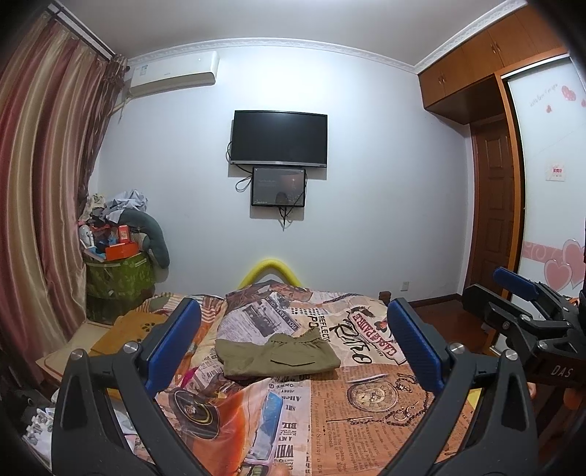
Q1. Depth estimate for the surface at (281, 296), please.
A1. Approximately 0.96 metres

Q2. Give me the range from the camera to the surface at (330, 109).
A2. Approximately 1.67 metres

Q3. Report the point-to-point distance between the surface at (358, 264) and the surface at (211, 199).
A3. Approximately 1.32 metres

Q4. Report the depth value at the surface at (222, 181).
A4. Approximately 1.65 metres

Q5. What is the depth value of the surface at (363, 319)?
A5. Approximately 0.81 metres

